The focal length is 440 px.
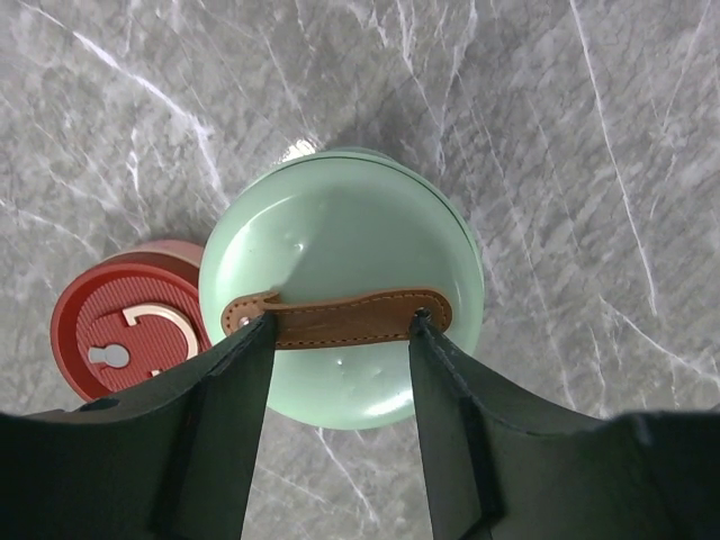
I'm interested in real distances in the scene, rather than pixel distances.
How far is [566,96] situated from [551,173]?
1.99 inches

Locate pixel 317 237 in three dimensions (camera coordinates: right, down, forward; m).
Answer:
(-0.014, -0.012, 0.148)

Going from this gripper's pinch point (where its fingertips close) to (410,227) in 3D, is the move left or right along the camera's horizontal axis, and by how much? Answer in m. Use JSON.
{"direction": "right", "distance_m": 0.023}

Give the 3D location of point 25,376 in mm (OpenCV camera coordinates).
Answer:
(-271, 84, 354)

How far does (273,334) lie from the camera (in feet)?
0.48

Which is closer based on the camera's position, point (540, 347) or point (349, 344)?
point (349, 344)

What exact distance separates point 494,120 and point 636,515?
0.964ft

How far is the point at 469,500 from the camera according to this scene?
7.1 cm

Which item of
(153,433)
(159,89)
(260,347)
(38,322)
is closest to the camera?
(153,433)

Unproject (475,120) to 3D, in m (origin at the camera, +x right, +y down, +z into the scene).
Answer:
(0.078, -0.102, 0.293)

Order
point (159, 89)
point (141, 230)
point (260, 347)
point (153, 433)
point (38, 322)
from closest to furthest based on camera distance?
point (153, 433) < point (260, 347) < point (159, 89) < point (141, 230) < point (38, 322)

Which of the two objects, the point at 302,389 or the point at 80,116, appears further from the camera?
the point at 80,116

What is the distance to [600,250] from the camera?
32.0 cm

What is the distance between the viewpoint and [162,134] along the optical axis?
0.30 metres

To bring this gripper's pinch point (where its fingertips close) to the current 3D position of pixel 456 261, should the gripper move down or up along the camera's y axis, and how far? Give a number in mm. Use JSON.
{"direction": "up", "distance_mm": 22}

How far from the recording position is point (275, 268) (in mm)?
151

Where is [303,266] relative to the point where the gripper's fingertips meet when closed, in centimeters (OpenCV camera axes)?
(-1.3, -2.0, 0.1)

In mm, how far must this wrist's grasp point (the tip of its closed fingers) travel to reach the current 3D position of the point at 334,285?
14

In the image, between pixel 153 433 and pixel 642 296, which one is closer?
pixel 153 433

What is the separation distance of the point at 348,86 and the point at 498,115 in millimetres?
102

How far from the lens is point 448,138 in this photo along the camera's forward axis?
297 millimetres

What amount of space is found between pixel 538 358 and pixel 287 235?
0.888 ft

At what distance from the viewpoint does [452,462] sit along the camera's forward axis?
82 mm

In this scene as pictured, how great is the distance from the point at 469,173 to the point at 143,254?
0.22 metres

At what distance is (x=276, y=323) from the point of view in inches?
5.88

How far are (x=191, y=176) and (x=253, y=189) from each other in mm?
179

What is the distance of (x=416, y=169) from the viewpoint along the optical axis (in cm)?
30.3
